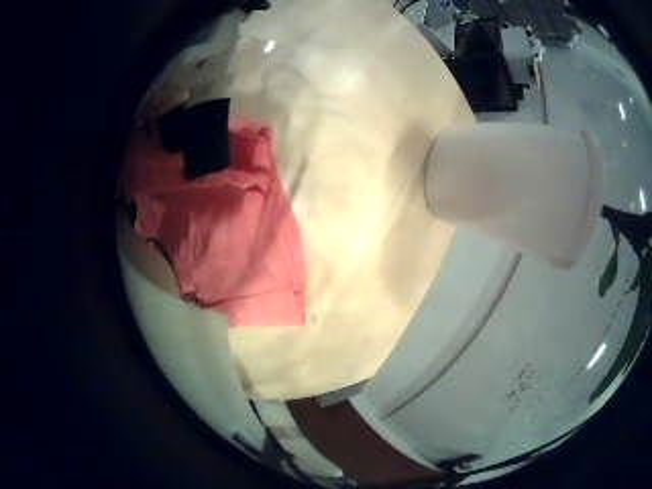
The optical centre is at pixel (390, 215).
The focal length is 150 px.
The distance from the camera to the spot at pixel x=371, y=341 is 26cm.
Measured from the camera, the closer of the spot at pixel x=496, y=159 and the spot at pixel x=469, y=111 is the spot at pixel x=496, y=159.
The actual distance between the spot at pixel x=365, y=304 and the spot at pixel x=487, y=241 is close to 66cm.
